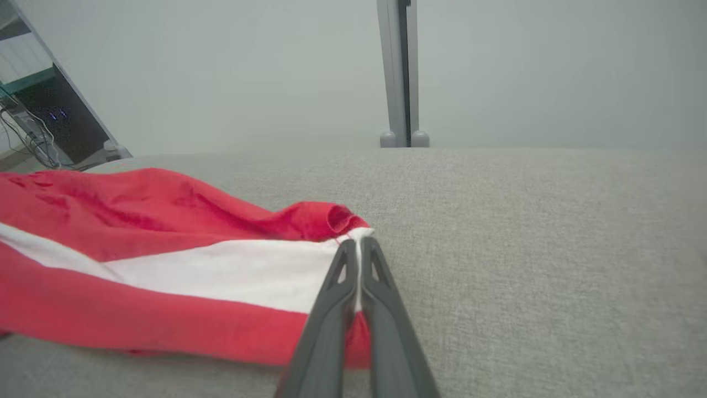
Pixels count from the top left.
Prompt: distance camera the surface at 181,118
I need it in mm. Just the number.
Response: 803

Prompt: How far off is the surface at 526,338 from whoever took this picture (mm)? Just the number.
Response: 130

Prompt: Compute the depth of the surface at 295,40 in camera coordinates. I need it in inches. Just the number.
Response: 22.3

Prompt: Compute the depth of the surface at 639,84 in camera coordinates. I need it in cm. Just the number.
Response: 43.7

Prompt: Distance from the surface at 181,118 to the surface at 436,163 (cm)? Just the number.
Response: 83.1

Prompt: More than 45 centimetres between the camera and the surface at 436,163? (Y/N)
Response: N.

